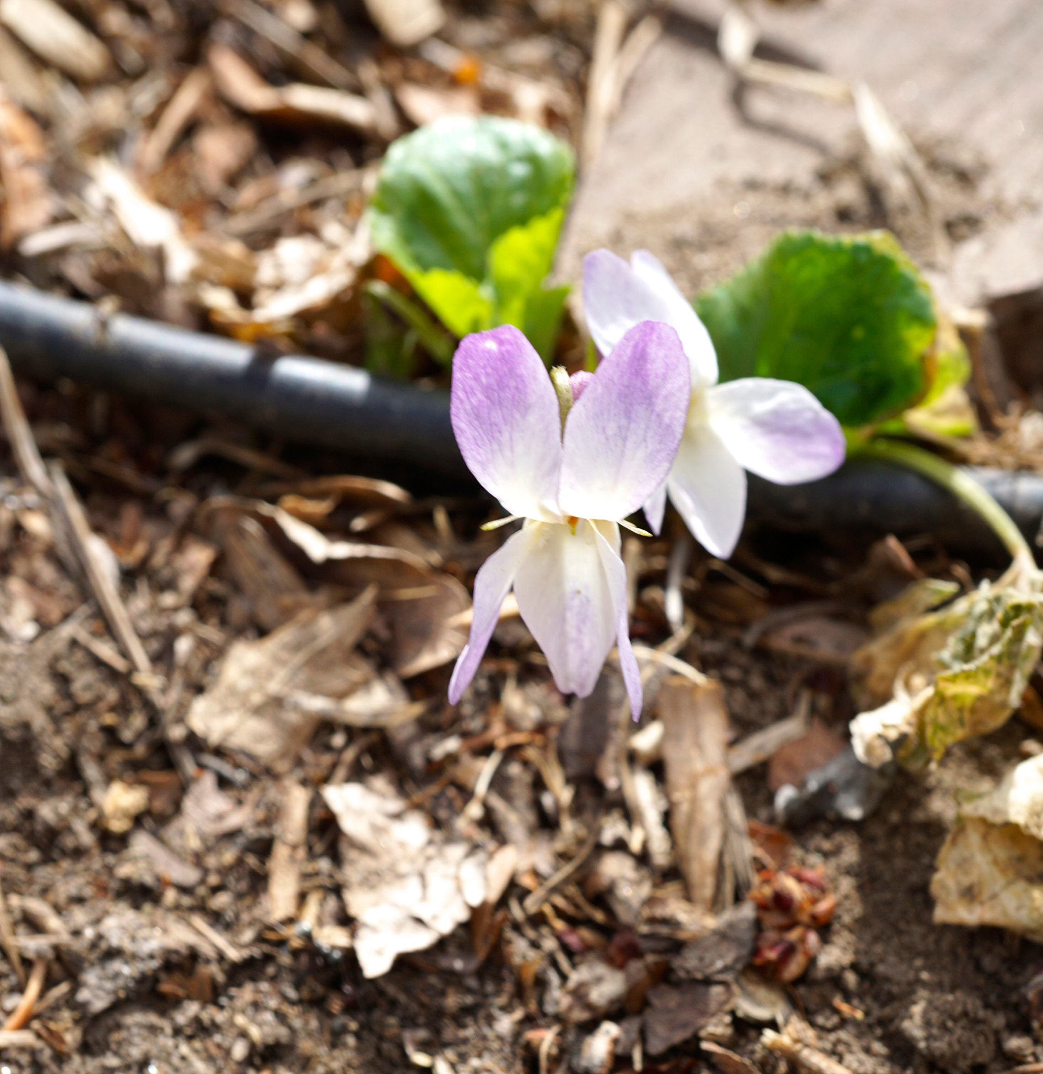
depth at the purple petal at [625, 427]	0.08 metres
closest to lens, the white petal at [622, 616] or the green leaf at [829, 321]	the white petal
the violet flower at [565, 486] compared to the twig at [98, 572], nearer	the violet flower
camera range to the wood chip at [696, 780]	0.11 metres
